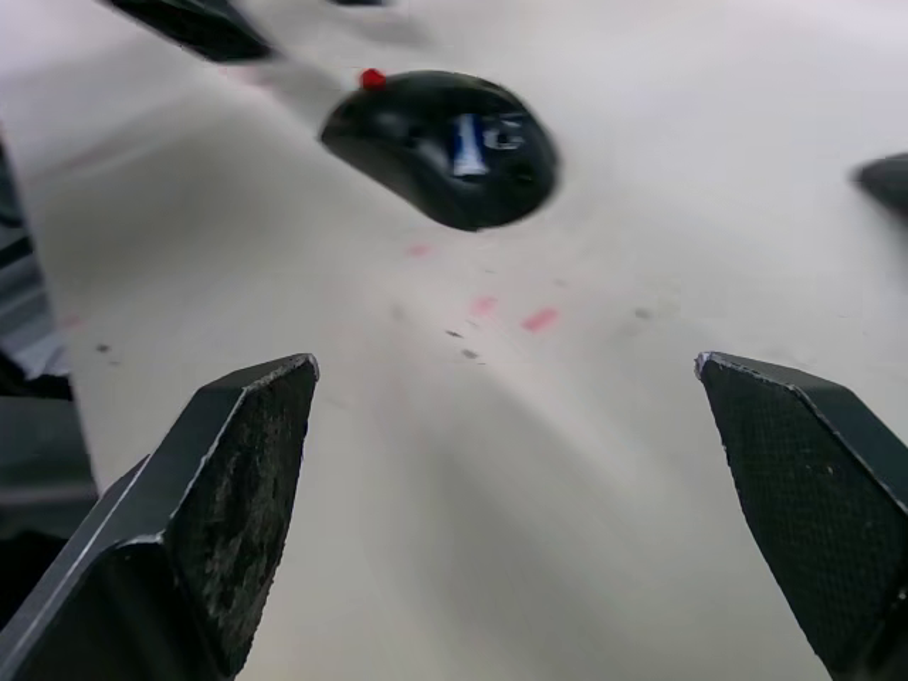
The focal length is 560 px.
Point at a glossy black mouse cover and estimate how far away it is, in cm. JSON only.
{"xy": [449, 141], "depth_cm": 22.4}
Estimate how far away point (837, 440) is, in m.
0.07
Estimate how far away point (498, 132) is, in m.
0.23
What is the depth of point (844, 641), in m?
0.06
